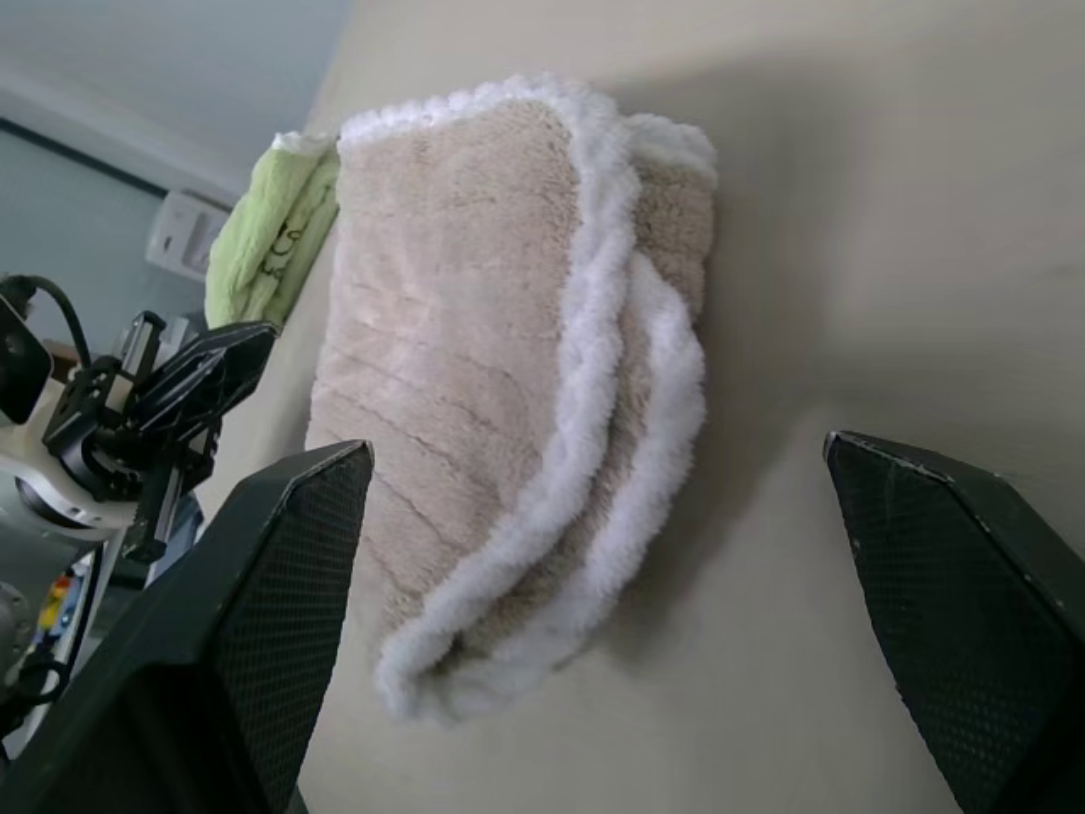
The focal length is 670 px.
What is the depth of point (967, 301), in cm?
9.2
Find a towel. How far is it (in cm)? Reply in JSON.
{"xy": [511, 351], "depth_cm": 12.4}
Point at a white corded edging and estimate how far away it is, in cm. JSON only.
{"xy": [589, 348], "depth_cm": 10.4}
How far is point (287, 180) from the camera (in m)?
0.440
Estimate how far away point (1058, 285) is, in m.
0.084
